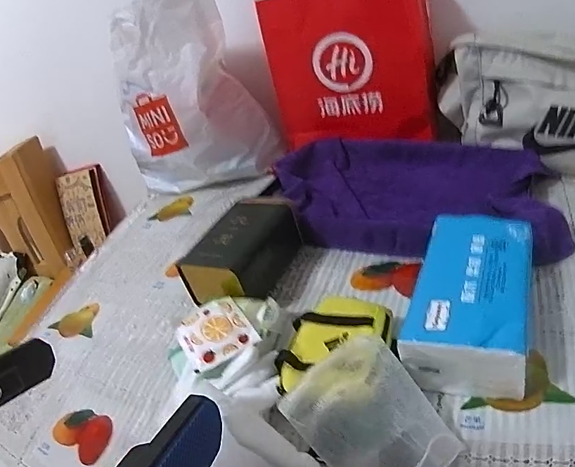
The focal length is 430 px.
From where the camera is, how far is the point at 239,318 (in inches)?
14.48

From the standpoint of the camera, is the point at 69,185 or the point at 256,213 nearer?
the point at 256,213

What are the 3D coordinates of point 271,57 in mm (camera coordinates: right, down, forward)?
(-35, -261, 611)

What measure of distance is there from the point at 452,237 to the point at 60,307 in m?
0.502

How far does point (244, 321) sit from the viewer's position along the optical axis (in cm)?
36.4

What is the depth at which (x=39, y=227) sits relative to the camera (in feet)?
3.362

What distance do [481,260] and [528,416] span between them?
0.125 meters

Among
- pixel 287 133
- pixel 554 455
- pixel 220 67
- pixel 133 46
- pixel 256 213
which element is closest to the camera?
pixel 554 455

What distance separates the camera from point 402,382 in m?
0.271

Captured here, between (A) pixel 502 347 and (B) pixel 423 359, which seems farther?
(B) pixel 423 359

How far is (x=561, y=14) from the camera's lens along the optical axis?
514mm

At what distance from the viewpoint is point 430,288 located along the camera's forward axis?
0.996 feet

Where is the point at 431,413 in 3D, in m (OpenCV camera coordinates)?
(0.091, 0.120, 0.257)

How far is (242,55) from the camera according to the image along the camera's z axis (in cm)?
74.2

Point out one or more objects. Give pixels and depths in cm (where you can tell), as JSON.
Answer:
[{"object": "purple cloth basket", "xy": [410, 191], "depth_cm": 53.3}, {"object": "blue tissue pack", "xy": [470, 296], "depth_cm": 28.0}, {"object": "yellow pouch", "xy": [337, 338]}, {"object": "sheer mesh drawstring bag", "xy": [375, 430]}, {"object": "dark tin box", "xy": [242, 254], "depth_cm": 40.3}, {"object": "fruit-print packet", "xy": [217, 335], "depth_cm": 35.4}]

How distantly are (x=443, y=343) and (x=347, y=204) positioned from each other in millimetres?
298

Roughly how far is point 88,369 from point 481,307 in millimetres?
395

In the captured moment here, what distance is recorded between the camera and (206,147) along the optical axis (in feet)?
2.100
